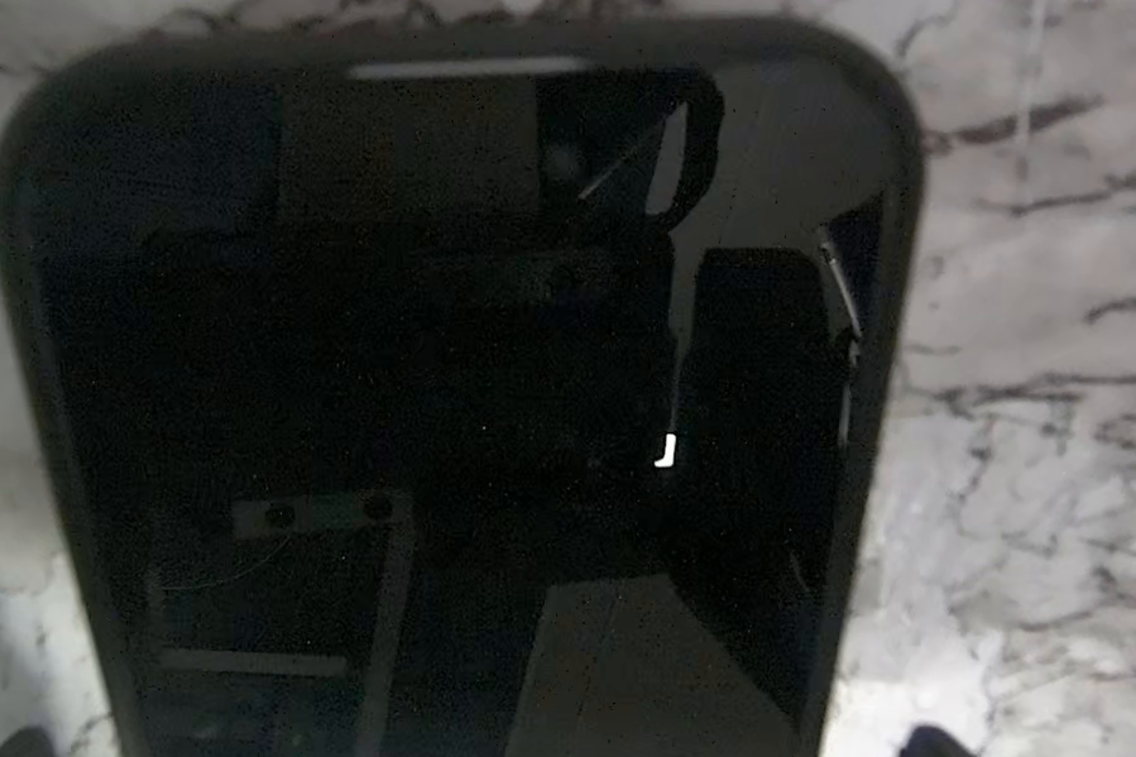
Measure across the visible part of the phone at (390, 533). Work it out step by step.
Real size ≈ 8.2 cm
Endpoints: (68, 543), (860, 520)
Size in pixels = √((860 − 68)² + (543 − 520)²) = 792 px
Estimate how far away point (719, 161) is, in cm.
7.7
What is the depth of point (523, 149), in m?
0.075
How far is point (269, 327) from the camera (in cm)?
7.8
